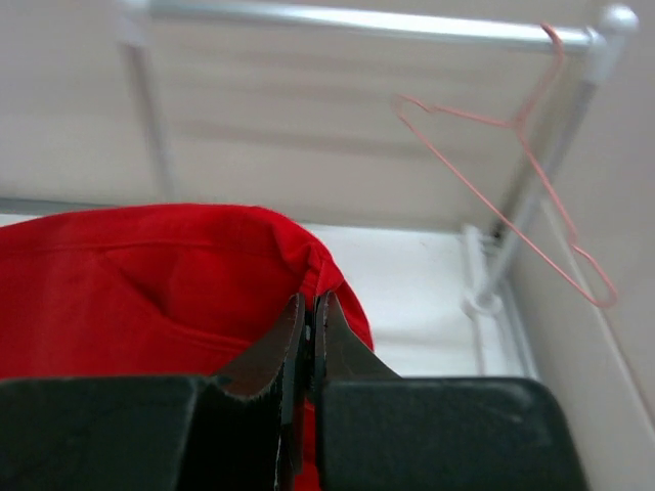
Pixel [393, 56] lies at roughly 61.6 cm from the camera.
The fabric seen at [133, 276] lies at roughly 18.5 cm from the camera.
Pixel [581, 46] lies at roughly 37.8 cm from the camera.
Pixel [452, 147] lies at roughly 73.6 cm from the camera.
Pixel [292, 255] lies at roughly 16.3 cm from the camera.
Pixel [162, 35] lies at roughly 59.4 cm from the camera.
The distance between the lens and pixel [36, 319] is 18.6 cm.
